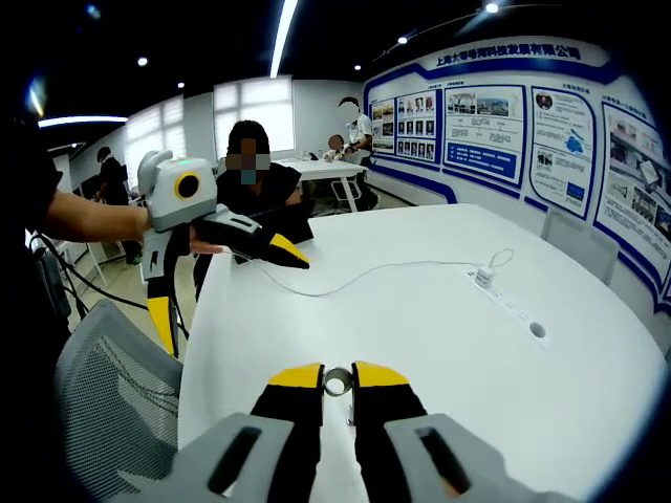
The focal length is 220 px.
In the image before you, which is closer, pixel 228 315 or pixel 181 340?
pixel 228 315

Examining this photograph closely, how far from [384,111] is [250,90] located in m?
2.649

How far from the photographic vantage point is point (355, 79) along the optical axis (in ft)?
11.677

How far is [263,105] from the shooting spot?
133.29 inches

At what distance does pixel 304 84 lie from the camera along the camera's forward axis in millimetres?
3405

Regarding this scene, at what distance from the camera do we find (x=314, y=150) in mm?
4152

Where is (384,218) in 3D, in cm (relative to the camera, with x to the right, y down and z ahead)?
(15.6, -14.4, 75.3)

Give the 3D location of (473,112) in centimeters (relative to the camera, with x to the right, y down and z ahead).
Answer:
(145.8, -160.2, 167.8)

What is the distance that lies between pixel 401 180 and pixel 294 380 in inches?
151.59

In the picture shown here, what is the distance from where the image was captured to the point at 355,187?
7.897ft

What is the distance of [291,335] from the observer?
0.321 meters

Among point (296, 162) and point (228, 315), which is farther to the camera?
point (296, 162)

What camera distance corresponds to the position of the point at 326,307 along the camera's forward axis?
377mm

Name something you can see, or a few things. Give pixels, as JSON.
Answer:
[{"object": "grey mesh chair", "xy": [116, 389]}]

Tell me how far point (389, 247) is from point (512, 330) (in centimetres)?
36.1

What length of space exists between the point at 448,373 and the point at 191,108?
16.755 ft

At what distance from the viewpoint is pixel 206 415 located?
0.618 ft

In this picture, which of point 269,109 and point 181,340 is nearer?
point 181,340
